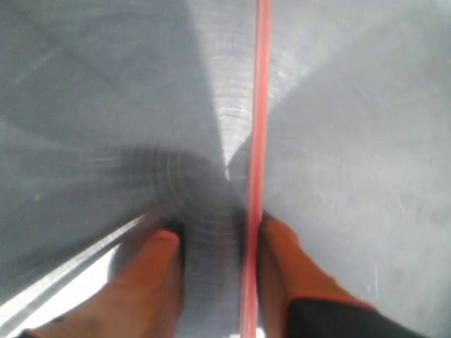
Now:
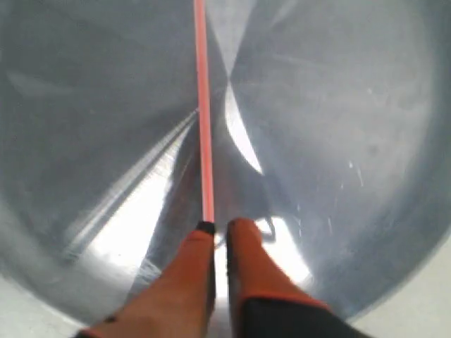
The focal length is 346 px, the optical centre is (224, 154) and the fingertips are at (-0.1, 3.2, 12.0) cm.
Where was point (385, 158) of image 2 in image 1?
[411, 287]
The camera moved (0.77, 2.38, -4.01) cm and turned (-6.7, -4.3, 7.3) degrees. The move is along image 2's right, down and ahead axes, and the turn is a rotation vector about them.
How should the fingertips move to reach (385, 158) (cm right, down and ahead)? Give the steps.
In image 1: (411, 287)
Lens distortion: small
Without the rotation = (411, 287) rotated by (6.7, 4.3, -7.3) degrees = (452, 221)
Shift in x = 452 - 385 = 67 px
Pixels from centre = 452 - 224 = 228 px
Depth = (focal length · move right - pixels from centre · move ahead) / shift = (346 · 0.77 - 228 · (-4.01)) / 67 = (266.42 - (-914.28)) / 67 = 1180.7 / 67 = 17.6 cm
Right of the camera = (x - centre x) · depth / focal length = (385 - 224) · 17.6 / 346 = 8.2 cm
Down from the camera = (y - centre y) · depth / focal length = (158 - 154) · 17.6 / 346 = 0.2 cm
From the fingertips = (right, down, depth) - fingertips = (8.2, 0.2, 17.6) - (-0.1, 3.2, 12.0) = (8.3, -3.0, 5.6) cm
Would the fingertips close on that exact spot? no
